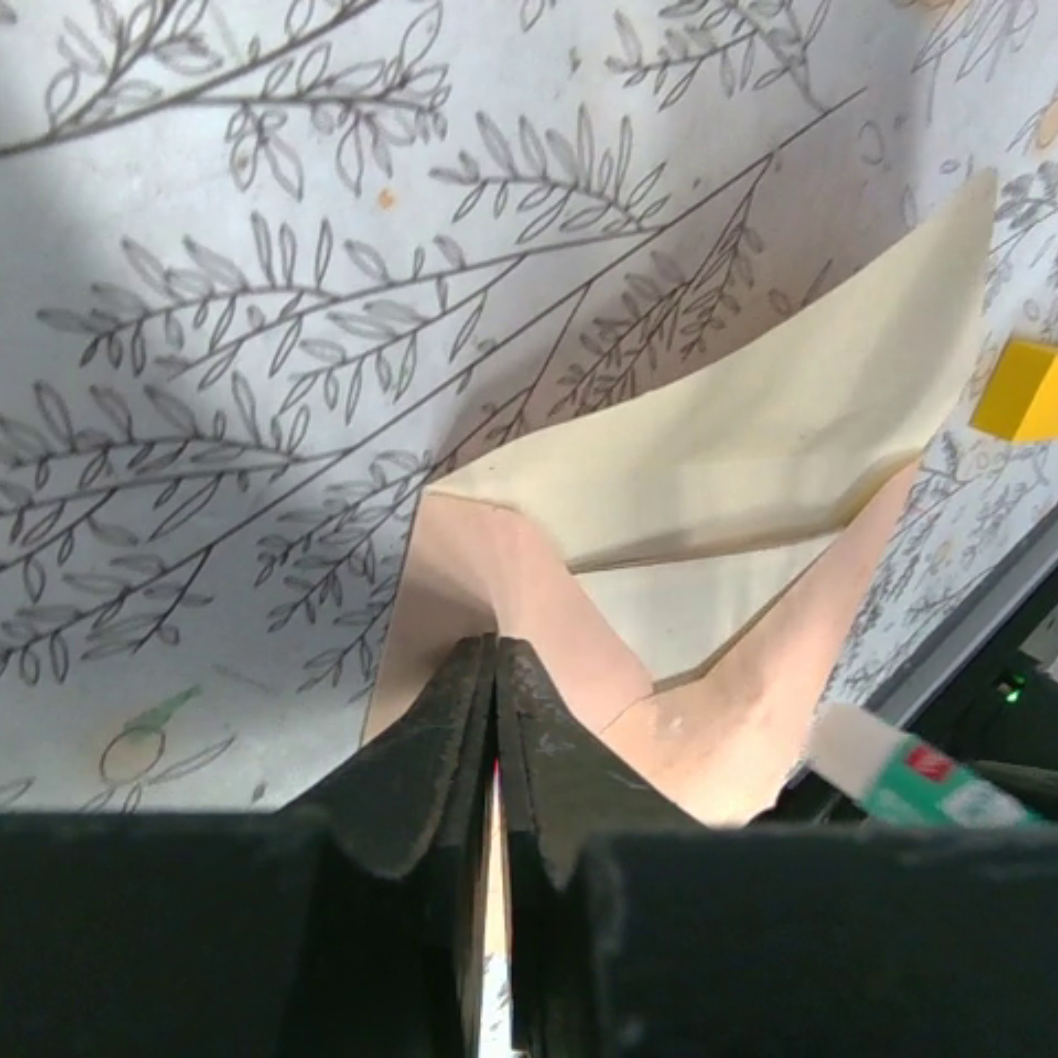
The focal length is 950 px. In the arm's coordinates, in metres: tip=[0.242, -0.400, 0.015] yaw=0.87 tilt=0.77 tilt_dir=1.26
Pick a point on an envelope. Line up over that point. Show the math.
Envelope: at (664, 534)
Going straight down, the gripper lands at: (475, 648)
Gap right in the image ~ 0.046 m
Gap up in the image ~ 0.002 m
Image right, in the arm's axes = (cos(yaw), sin(yaw)) = (cos(0.87), sin(0.87)) = (0.645, 0.764)
Image up, in the arm's axes = (-sin(yaw), cos(yaw)) = (-0.764, 0.645)
Move = gap right * image right + gap up * image up = 0.046 * (0.645, 0.764) + 0.002 * (-0.764, 0.645) = (0.028, 0.036) m
Target = tip + move = (0.242, -0.400) + (0.028, 0.036) = (0.270, -0.364) m
Length of the move = sqrt(0.028**2 + 0.036**2) = 0.046 m
Lined up to begin with (within 0.02 m)? 0.046 >= 0.02, so no
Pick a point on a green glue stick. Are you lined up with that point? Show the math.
Green glue stick: at (898, 776)
Going straight down, the gripper lands at: (475, 648)
Gap right in the image ~ 0.081 m
Gap up in the image ~ -0.056 m
Image right, in the arm's axes = (cos(yaw), sin(yaw)) = (cos(0.87), sin(0.87)) = (0.645, 0.764)
Image up, in the arm's axes = (-sin(yaw), cos(yaw)) = (-0.764, 0.645)
Move = gap right * image right + gap up * image up = 0.081 * (0.645, 0.764) + (-0.056) * (-0.764, 0.645) = (0.095, 0.026) m
Target = tip + move = (0.242, -0.400) + (0.095, 0.026) = (0.337, -0.374) m
Length of the move = sqrt(0.095**2 + 0.026**2) = 0.098 m
Lined up (within 0.02 m)? 0.098 >= 0.02, so no
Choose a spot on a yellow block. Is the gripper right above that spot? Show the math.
Yellow block: at (1039, 386)
Going straight down, the gripper lands at: (475, 648)
Gap right in the image ~ 0.179 m
Gap up in the image ~ -0.006 m (measured parallel to the ground, though from here the point appears above the landing spot)
Image right, in the arm's axes = (cos(yaw), sin(yaw)) = (cos(0.87), sin(0.87)) = (0.645, 0.764)
Image up, in the arm's axes = (-sin(yaw), cos(yaw)) = (-0.764, 0.645)
Move = gap right * image right + gap up * image up = 0.179 * (0.645, 0.764) + (-0.006) * (-0.764, 0.645) = (0.120, 0.133) m
Target = tip + move = (0.242, -0.400) + (0.120, 0.133) = (0.362, -0.267) m
Length of the move = sqrt(0.120**2 + 0.133**2) = 0.179 m
Lined up (within 0.02 m)? 0.179 >= 0.02, so no
